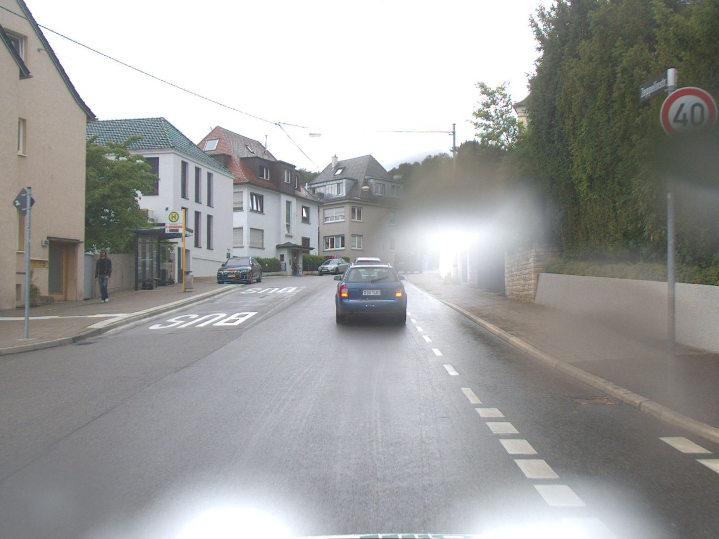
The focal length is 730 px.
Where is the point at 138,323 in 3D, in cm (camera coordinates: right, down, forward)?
(-575, 134, 1904)

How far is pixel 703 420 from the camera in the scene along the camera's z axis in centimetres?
686

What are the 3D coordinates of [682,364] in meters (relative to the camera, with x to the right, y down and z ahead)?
(4.35, 1.22, 9.68)

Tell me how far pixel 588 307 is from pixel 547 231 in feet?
17.3

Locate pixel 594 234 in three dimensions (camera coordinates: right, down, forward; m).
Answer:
(5.89, -0.83, 18.02)

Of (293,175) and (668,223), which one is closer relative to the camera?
(668,223)

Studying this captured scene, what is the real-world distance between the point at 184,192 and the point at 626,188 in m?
37.0

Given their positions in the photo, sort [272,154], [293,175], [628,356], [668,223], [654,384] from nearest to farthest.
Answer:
[654,384] → [628,356] → [668,223] → [293,175] → [272,154]

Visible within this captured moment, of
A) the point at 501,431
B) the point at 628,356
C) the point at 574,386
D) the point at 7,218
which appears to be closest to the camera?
the point at 501,431

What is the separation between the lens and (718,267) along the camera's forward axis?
38.6ft

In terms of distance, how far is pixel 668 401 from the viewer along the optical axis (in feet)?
25.4

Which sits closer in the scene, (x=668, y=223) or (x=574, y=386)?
(x=574, y=386)

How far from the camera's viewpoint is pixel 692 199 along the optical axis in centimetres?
1243

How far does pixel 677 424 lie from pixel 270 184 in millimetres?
61423

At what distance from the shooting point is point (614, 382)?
8.89 m

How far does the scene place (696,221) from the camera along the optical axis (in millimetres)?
12594

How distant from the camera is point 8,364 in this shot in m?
12.0

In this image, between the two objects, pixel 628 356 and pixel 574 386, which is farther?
pixel 628 356

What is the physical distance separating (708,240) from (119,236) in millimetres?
27215

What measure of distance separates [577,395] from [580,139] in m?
10.2

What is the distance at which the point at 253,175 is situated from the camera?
65848 mm

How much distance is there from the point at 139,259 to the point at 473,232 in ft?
50.8

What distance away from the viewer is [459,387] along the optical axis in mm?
9034
